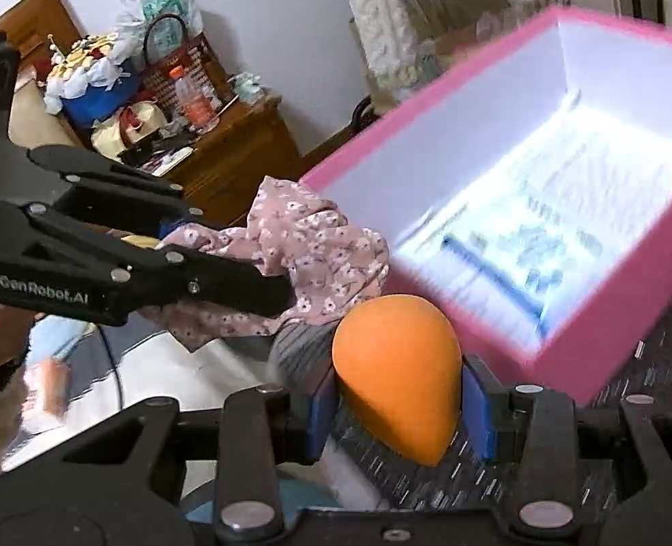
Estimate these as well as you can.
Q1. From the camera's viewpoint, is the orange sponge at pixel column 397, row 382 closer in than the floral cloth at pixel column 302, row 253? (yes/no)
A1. yes

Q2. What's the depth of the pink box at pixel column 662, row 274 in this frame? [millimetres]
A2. about 241 millimetres

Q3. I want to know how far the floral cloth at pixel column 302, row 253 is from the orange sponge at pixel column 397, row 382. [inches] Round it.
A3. about 3 inches

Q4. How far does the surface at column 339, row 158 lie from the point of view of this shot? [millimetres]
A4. about 339 millimetres

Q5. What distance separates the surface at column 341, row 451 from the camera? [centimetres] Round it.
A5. about 31 centimetres

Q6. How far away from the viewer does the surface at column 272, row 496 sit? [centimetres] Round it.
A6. about 6 centimetres

